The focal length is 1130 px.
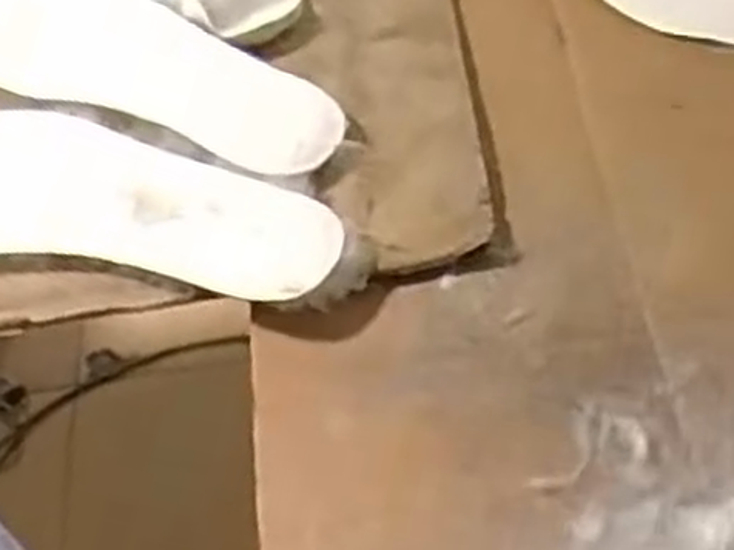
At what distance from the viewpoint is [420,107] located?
2.002ft

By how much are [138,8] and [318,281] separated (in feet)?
0.81

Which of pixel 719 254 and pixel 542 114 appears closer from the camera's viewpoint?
pixel 719 254

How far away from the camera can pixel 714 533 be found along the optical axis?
45.8cm

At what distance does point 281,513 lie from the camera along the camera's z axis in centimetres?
48.9

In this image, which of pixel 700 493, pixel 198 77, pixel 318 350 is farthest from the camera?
pixel 198 77

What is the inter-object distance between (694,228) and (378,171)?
0.16m

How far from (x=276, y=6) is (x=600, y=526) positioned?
0.35 m

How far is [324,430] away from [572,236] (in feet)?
0.52

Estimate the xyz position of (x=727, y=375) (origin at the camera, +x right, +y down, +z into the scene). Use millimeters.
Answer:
(161, 45, 503)

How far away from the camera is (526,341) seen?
0.53 m

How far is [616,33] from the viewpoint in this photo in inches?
25.75

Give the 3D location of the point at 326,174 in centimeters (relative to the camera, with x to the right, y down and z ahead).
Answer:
(-2.1, -5.2, 58.8)

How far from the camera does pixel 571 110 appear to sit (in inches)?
24.81

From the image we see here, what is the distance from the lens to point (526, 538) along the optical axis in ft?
1.53

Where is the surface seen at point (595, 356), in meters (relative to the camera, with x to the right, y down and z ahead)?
(0.105, 0.038, 0.519)

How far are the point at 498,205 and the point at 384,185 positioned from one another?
5.9 cm

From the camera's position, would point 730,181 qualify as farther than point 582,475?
Yes

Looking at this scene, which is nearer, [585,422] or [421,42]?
[585,422]

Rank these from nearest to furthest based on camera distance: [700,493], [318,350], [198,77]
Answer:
[700,493] < [318,350] < [198,77]

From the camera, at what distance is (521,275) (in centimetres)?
55.1

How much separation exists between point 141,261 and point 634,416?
0.806 feet

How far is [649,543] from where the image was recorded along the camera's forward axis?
46.0 centimetres
